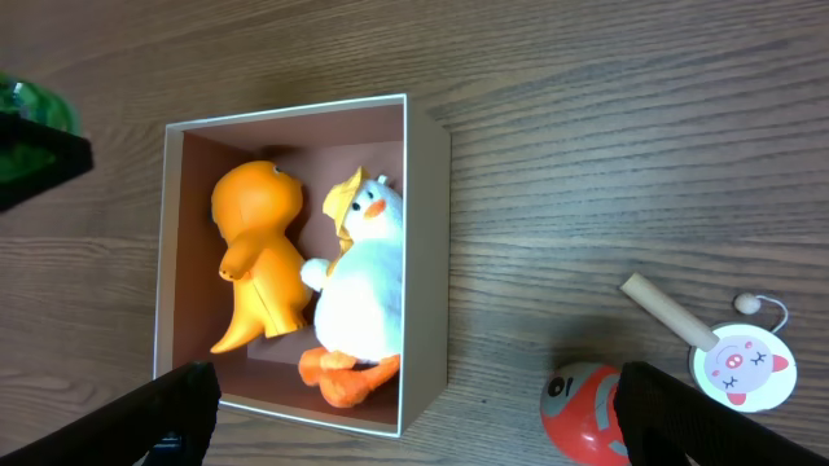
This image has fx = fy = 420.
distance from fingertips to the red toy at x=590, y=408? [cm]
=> About 17.2 centimeters
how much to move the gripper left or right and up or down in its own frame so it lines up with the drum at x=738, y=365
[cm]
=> 18.8 centimeters right / 9.8 centimeters down
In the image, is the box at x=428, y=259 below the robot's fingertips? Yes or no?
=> No
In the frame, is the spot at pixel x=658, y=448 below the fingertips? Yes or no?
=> Yes
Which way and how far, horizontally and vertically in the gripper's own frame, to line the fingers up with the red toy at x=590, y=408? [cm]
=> 9.5 centimeters right / 10.8 centimeters down
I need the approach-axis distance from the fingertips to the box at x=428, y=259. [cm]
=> About 16.6 centimeters
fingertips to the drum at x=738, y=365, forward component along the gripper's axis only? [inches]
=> About 4.5 inches
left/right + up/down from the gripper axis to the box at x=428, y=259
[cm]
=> 1.0 centimeters right / 5.7 centimeters down
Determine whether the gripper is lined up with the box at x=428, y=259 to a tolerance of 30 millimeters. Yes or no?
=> No
